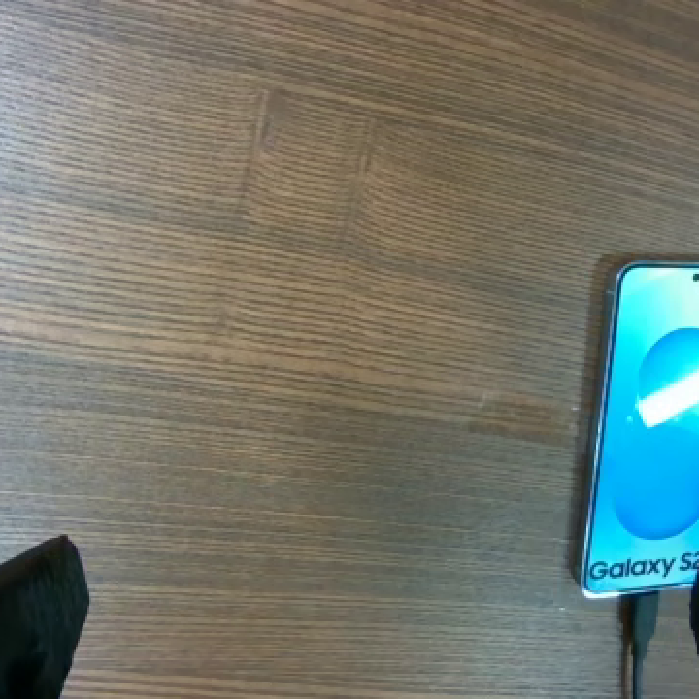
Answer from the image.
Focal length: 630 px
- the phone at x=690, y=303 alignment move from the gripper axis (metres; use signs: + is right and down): 0.12, 0.02
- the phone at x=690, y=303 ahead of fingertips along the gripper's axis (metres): 0.16
